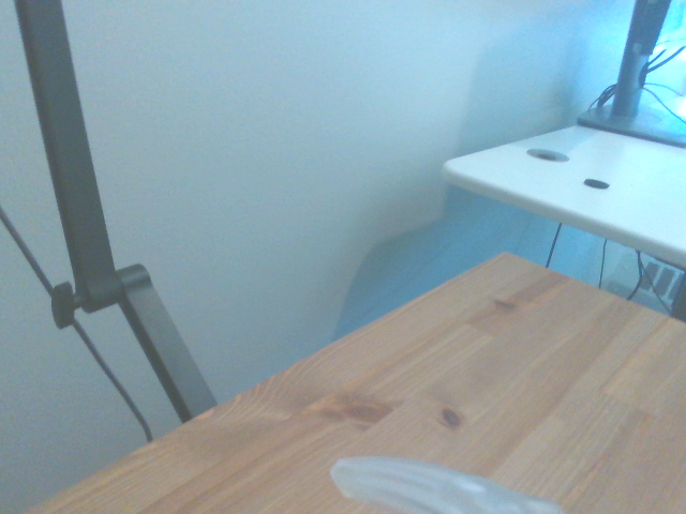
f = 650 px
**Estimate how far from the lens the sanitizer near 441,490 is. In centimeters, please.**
39.9 centimeters.

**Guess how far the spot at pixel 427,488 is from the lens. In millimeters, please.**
400 millimeters.

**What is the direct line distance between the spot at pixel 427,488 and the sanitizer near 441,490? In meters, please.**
0.008 meters.

